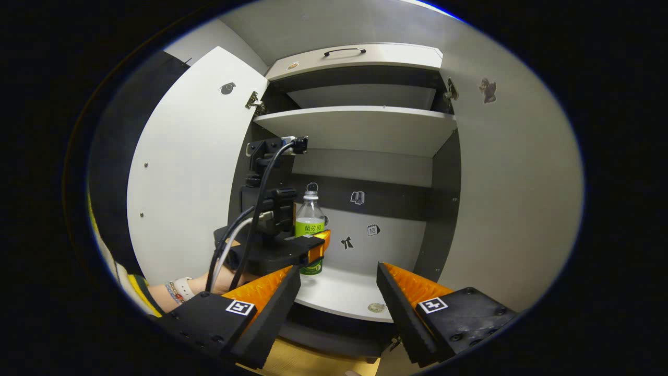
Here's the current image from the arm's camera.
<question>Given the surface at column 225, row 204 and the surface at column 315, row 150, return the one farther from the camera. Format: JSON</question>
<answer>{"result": "surface at column 315, row 150"}</answer>
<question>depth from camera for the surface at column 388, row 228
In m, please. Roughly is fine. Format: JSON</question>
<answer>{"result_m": 0.47}</answer>
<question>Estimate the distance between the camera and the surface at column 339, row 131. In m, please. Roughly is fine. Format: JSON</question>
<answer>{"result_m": 0.42}</answer>
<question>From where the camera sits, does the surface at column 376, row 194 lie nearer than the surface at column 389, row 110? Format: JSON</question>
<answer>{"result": false}</answer>
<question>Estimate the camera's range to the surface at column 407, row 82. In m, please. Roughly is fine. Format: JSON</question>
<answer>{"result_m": 0.32}</answer>
